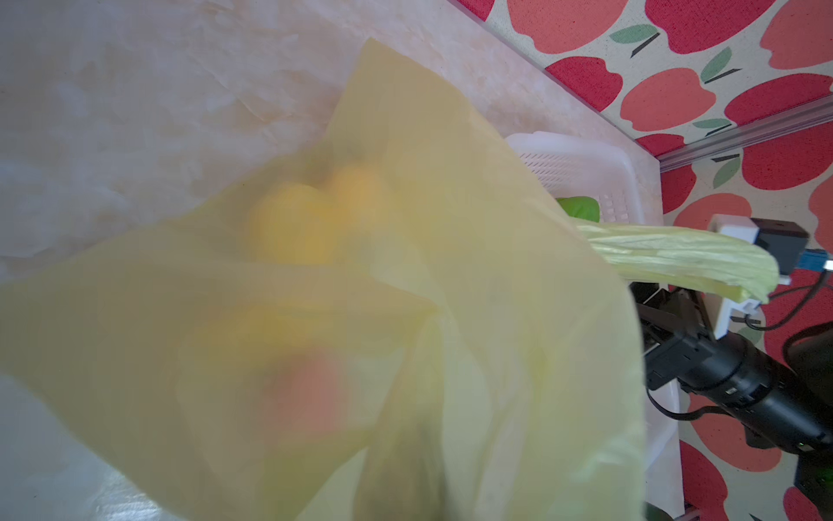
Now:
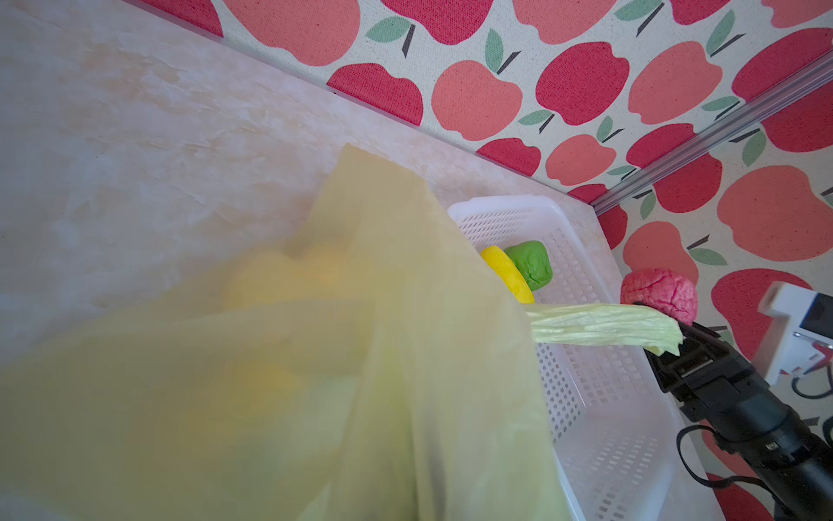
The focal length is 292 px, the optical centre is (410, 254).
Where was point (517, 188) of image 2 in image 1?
[581, 125]
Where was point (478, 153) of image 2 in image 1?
[547, 70]
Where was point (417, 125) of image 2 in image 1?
[482, 20]
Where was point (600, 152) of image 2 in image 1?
[696, 96]
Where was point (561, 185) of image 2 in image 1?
[632, 129]
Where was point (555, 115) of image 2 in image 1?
[660, 34]
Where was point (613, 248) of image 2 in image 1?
[666, 213]
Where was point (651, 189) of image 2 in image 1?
[739, 154]
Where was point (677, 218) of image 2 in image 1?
[756, 194]
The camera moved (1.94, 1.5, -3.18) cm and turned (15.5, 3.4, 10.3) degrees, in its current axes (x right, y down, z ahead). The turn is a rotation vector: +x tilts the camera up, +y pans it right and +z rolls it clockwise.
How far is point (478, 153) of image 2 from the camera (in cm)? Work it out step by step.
Same point in image 1: (547, 70)
Lens distortion: small, but non-square pixels can throw off triangulation
Depth ≈ 66.1 cm
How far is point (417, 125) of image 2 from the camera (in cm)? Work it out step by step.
Same point in image 1: (482, 20)
Lens distortion: small, but non-square pixels can throw off triangulation
Depth ≈ 58.6 cm
